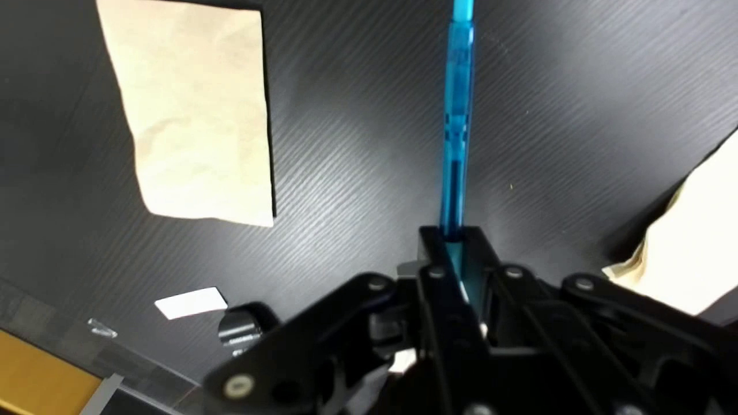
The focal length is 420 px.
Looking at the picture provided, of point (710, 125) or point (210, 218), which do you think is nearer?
point (710, 125)

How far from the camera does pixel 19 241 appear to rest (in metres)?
0.391

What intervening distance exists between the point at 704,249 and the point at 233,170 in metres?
0.368

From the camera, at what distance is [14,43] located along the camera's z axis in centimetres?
29.1

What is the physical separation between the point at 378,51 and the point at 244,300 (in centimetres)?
26.5

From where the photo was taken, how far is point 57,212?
0.368m

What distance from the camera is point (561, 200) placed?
0.321 meters

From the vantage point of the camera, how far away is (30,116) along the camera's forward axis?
32.0 centimetres

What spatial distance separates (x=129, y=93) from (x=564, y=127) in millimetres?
306

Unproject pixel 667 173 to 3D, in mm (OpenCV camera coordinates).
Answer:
(211, -26, 302)

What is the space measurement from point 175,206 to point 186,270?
7.3 centimetres

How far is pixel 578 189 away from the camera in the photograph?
1.035ft

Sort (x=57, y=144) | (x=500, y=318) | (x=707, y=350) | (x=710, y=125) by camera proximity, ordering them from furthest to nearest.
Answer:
1. (x=57, y=144)
2. (x=710, y=125)
3. (x=500, y=318)
4. (x=707, y=350)

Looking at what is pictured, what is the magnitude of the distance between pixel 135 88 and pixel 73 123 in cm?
6.5

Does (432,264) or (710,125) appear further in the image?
(710,125)

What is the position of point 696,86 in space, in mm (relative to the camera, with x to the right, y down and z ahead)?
(206, -78, 270)

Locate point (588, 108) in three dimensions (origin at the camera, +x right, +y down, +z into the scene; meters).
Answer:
(0.144, -0.067, 0.282)

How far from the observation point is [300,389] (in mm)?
85

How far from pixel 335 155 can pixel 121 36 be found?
0.529 feet

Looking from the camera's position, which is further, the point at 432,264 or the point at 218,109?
the point at 218,109

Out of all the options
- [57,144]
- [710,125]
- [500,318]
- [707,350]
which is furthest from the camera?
[57,144]

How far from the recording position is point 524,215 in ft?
1.086

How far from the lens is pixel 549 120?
289 mm
